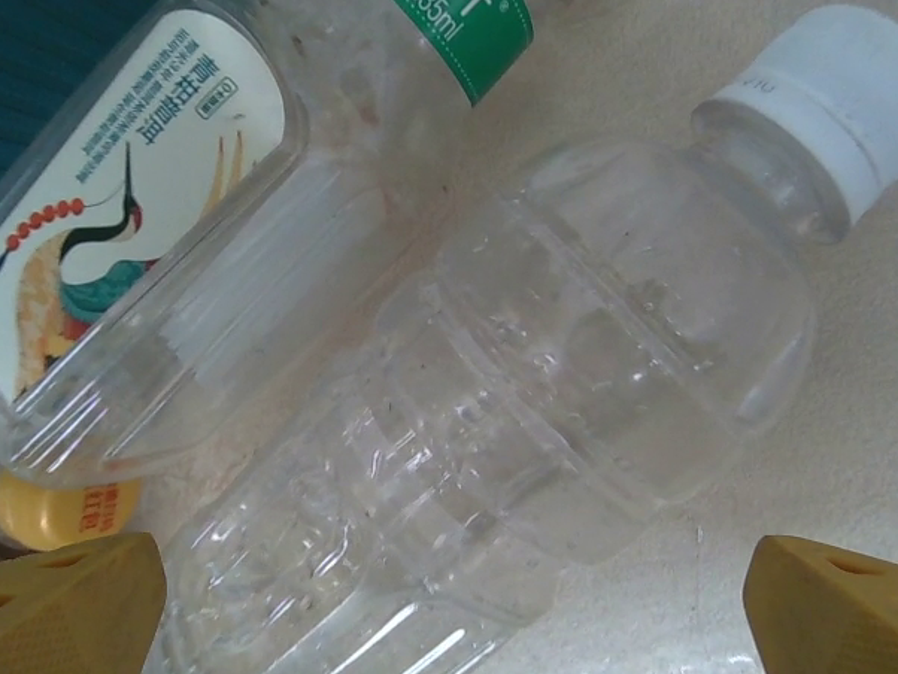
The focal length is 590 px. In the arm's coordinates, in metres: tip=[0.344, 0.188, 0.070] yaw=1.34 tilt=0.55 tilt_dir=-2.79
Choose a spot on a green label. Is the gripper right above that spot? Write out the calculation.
Green label: at (481, 35)
Where the gripper would land: (457, 559)
Error right in the picture ≈ -0.001 m
Error up in the picture ≈ 0.093 m
Picture right, in the arm's axes = (cos(yaw), sin(yaw)) = (cos(1.34), sin(1.34)) = (0.229, 0.973)
Picture up, in the arm's axes = (-sin(yaw), cos(yaw)) = (-0.973, 0.229)
Move = error right × picture right + error up × picture up = -0.001 × (0.229, 0.973) + 0.093 × (-0.973, 0.229) = (-0.091, 0.020) m
Goal = tip + move = (0.344, 0.188) + (-0.091, 0.020) = (0.253, 0.208) m
Length of the move = √((-0.091)² + 0.020²) = 0.093 m
Lined up (within 0.02 m)? 0.093 ≥ 0.02, so no
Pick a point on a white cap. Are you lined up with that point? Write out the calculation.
White cap: at (843, 79)
Where the gripper would land: (457, 559)
Error right in the picture ≈ 0.056 m
Error up in the picture ≈ 0.074 m
Picture right, in the arm's axes = (cos(yaw), sin(yaw)) = (cos(1.34), sin(1.34)) = (0.229, 0.973)
Picture up, in the arm's axes = (-sin(yaw), cos(yaw)) = (-0.973, 0.229)
Move = error right × picture right + error up × picture up = 0.056 × (0.229, 0.973) + 0.074 × (-0.973, 0.229) = (-0.059, 0.071) m
Goal = tip + move = (0.344, 0.188) + (-0.059, 0.071) = (0.285, 0.259) m
Length of the move = √((-0.059)² + 0.071²) = 0.092 m
Lined up (within 0.02 m)? 0.092 ≥ 0.02, so no
